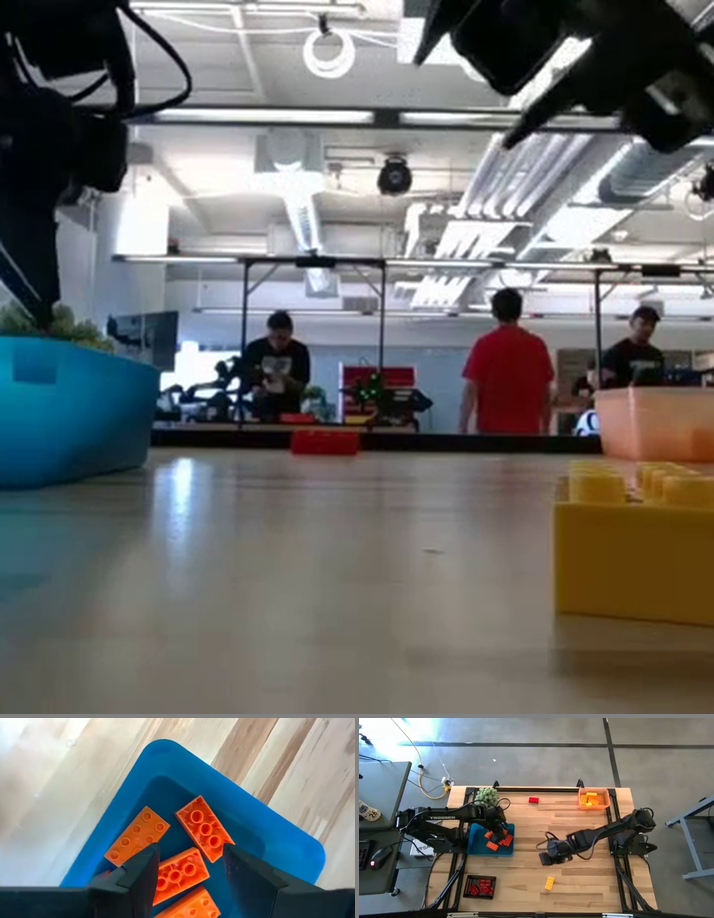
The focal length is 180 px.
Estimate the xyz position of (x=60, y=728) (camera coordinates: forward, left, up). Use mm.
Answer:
(181, 116, 88)

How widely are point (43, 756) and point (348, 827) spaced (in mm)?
372

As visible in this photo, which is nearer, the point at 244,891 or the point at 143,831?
the point at 244,891

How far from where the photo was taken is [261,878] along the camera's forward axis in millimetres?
66

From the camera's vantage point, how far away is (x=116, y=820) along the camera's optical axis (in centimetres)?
17.2

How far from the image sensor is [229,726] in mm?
211

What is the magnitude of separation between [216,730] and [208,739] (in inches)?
0.57

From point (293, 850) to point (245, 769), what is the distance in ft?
0.34

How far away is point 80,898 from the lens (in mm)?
35

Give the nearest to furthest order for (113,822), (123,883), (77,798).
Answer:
(123,883)
(113,822)
(77,798)

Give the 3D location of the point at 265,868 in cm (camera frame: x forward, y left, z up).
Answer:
(7.3, -3.5, -2.0)

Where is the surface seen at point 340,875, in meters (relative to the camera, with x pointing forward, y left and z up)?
(0.241, -0.217, -0.076)

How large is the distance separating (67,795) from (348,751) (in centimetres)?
34.5

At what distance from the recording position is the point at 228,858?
95mm

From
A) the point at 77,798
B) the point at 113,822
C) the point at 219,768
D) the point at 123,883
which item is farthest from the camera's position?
the point at 219,768

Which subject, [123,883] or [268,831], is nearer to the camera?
[123,883]

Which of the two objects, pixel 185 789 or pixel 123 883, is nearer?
pixel 123 883

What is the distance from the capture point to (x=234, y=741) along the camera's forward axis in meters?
0.21

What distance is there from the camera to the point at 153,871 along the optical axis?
8.9 centimetres

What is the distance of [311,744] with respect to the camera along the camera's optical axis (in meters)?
0.23

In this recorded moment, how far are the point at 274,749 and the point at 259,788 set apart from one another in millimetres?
52

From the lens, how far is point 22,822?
0.580 feet

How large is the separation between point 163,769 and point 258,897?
0.15 meters
